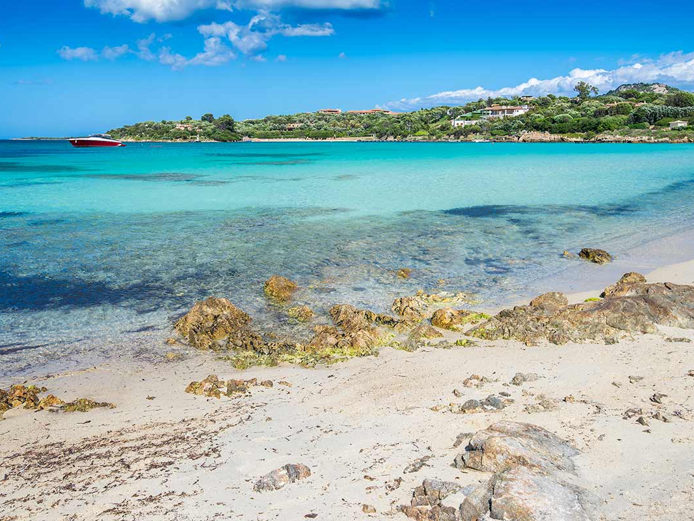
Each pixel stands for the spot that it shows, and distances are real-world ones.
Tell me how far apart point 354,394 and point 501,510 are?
118 inches

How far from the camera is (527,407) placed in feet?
20.1

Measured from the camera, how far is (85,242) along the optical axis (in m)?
17.4

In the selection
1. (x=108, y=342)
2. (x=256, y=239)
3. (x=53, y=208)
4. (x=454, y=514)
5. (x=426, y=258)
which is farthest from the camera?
(x=53, y=208)

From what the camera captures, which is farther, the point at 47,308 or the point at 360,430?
the point at 47,308

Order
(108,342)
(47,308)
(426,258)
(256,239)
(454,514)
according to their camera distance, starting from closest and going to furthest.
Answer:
(454,514), (108,342), (47,308), (426,258), (256,239)

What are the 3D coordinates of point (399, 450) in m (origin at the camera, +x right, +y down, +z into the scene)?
(0.53, 1.92, 5.35)

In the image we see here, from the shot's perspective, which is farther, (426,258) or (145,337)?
(426,258)

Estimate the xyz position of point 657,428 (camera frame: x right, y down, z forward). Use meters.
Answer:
(3.24, 1.75, 5.49)

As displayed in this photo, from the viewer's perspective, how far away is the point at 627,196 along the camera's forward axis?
2749 centimetres

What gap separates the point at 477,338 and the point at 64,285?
956 cm

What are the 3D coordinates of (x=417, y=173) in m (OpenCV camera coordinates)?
(5.94, -7.26, 44.29)

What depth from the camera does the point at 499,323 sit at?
9023 mm

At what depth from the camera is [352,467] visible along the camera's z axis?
16.8 ft

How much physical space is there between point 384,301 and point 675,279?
6.74 metres

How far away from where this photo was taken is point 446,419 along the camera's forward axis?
19.6 feet

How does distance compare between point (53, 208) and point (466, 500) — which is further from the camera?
point (53, 208)

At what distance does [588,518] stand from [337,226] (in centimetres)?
1636

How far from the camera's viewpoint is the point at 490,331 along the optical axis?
29.1ft

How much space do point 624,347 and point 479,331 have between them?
2.21 m

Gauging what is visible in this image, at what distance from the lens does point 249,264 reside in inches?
565

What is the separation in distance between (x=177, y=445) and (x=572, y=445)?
13.3 feet

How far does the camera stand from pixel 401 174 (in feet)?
144
